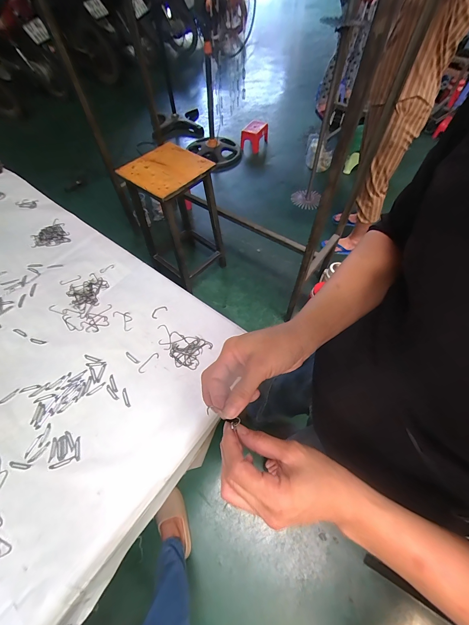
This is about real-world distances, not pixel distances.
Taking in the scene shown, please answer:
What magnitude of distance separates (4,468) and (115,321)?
263mm

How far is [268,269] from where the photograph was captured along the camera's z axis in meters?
1.612

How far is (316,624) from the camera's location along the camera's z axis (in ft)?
2.724

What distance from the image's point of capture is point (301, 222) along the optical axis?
1.775 metres

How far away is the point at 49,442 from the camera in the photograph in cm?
39.4

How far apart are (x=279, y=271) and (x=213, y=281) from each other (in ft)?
1.315

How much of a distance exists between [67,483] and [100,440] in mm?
62

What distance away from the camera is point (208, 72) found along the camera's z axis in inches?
70.46

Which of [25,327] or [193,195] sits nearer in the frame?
[25,327]

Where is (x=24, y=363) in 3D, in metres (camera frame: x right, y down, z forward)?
(-0.367, 0.089, 0.460)

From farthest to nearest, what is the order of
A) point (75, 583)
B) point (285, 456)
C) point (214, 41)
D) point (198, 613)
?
point (214, 41), point (198, 613), point (75, 583), point (285, 456)

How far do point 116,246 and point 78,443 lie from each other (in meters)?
0.419

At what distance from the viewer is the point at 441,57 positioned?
0.920 meters

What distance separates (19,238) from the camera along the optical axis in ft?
2.093

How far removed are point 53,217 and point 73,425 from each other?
0.538 meters

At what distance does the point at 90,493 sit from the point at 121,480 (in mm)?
42

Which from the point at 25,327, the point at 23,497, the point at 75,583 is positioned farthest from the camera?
the point at 25,327

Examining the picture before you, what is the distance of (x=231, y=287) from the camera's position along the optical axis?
5.111 feet

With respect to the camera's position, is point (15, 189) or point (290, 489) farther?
point (15, 189)

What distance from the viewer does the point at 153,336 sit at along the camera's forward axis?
48.7cm

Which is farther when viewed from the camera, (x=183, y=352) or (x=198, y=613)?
(x=198, y=613)

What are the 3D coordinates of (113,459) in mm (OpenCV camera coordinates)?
(-175, 213, 381)

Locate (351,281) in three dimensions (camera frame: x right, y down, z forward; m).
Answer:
(0.131, -0.035, 0.296)
